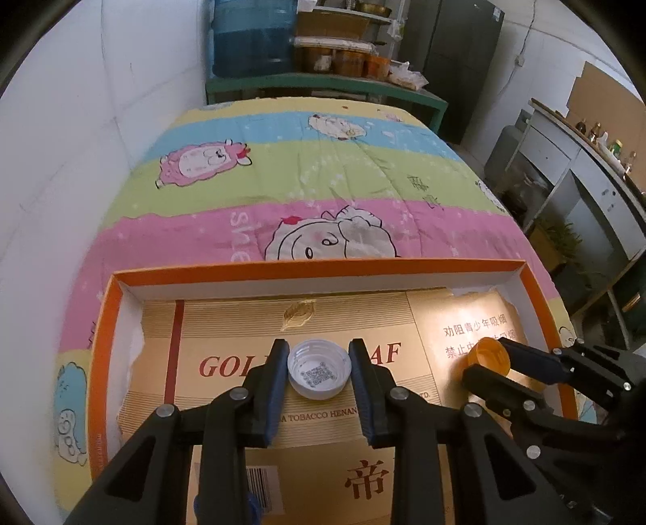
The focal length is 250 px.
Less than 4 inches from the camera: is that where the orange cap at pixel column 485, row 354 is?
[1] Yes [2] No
2
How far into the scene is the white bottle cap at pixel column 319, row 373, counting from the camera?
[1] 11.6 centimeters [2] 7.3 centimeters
1
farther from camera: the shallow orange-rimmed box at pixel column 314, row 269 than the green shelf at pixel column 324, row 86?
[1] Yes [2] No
2
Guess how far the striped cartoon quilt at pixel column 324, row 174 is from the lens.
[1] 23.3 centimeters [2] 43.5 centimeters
1
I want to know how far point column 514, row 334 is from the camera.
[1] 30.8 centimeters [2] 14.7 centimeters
2
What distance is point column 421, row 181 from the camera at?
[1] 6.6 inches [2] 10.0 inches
2
